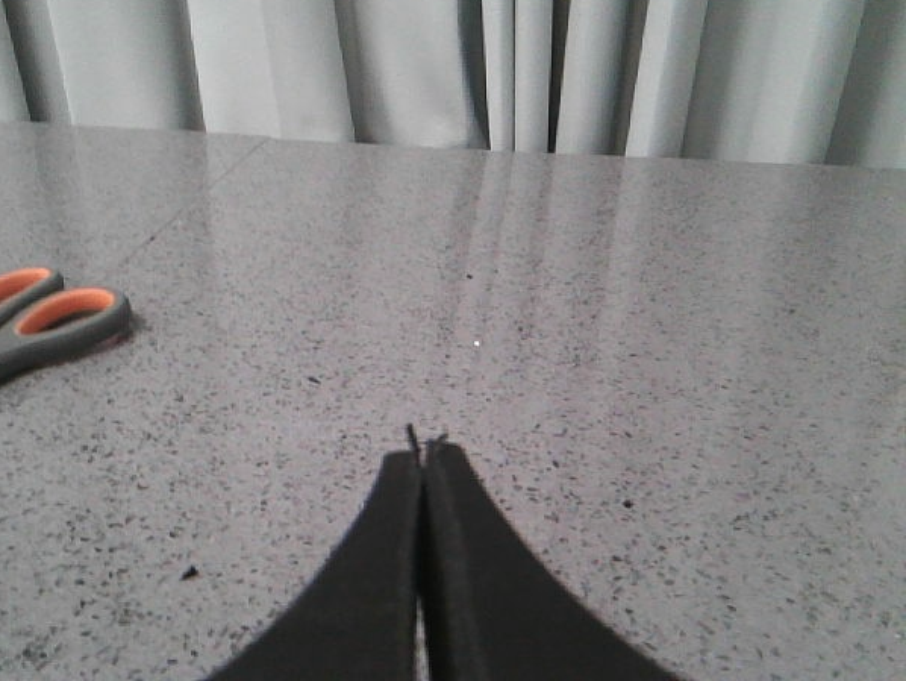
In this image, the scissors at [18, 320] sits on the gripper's left.
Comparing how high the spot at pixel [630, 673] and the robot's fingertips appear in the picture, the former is lower.
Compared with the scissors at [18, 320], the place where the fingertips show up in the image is lower.
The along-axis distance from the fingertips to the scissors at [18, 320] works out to 18.7 cm.
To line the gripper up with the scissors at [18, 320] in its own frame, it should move 16.4 cm left and 4.4 cm down.
